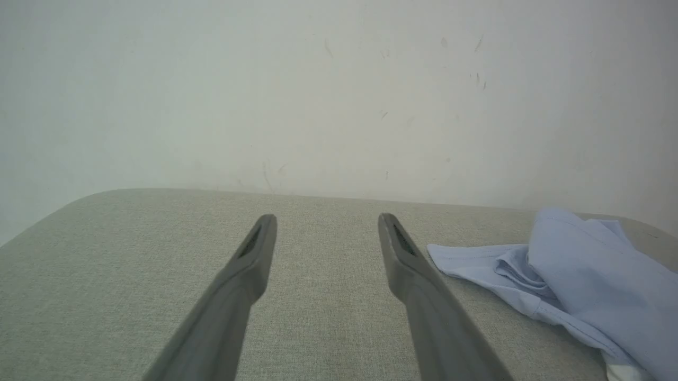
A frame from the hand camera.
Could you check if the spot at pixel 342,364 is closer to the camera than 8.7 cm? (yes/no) No
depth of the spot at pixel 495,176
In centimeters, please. Roughly 58.4 cm
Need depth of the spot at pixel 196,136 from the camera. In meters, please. Roughly 0.531 m
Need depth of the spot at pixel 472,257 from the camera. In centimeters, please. Roughly 30.4 cm
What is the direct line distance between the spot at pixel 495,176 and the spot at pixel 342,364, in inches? Roughly 21.7 in
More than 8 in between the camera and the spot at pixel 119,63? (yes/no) Yes
